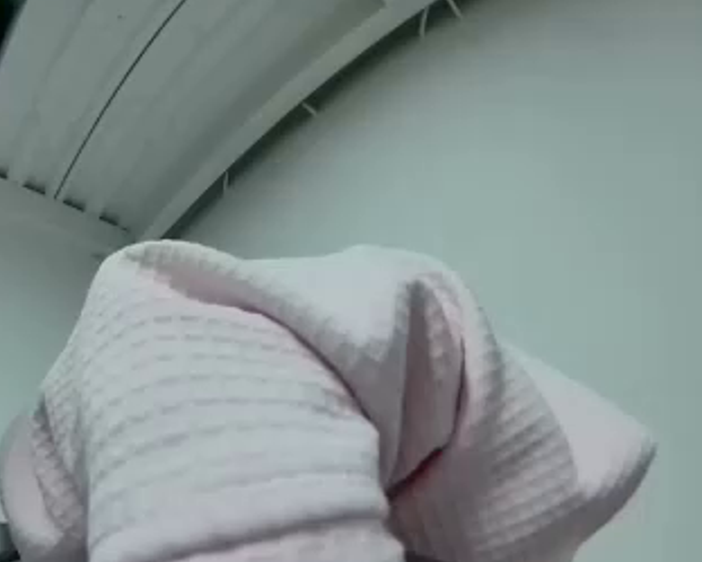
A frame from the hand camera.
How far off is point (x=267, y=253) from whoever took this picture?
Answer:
133.8 centimetres.
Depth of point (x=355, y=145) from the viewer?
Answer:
130.0 centimetres.
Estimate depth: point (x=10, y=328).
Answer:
100.0 centimetres.
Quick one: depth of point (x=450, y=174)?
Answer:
104.9 centimetres.
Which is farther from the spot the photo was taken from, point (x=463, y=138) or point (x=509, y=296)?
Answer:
Point (x=463, y=138).
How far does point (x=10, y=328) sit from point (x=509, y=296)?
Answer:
183.4 centimetres.
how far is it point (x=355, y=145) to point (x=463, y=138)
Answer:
39.4 centimetres.
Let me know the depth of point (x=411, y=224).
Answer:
105.2 centimetres.
